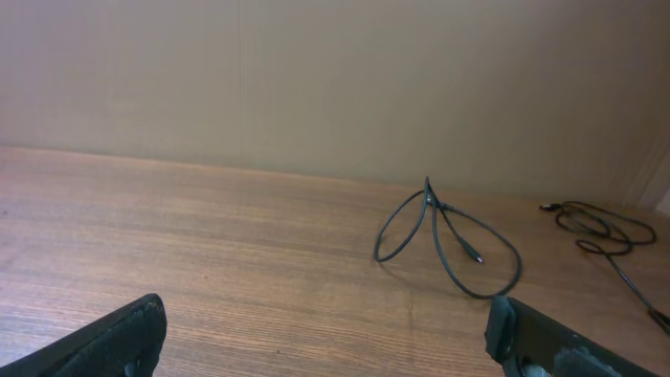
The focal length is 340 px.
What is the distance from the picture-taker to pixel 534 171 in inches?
24.19

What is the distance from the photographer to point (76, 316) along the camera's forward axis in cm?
31.2

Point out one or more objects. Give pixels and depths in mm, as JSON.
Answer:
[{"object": "plain beige wall", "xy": [315, 73], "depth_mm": 580}]

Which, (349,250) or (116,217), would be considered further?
(116,217)

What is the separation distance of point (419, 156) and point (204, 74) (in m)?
0.411

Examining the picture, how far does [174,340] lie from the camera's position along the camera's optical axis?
0.296 meters

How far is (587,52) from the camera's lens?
52.8 centimetres

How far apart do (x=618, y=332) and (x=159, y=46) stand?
0.743 m

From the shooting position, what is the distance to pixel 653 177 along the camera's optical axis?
0.597 m

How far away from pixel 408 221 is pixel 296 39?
1.134 feet

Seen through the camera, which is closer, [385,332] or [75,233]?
[385,332]

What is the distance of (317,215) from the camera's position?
508 mm

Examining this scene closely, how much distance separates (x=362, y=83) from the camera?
579 millimetres

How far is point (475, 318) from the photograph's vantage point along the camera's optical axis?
34.1 centimetres

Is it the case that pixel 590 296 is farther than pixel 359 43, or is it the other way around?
pixel 359 43

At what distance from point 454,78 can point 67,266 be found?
597mm

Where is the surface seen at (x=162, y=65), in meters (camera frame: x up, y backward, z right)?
(0.215, -0.595, -0.298)

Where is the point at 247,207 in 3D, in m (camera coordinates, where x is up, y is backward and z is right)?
(-0.031, -0.514, -0.127)
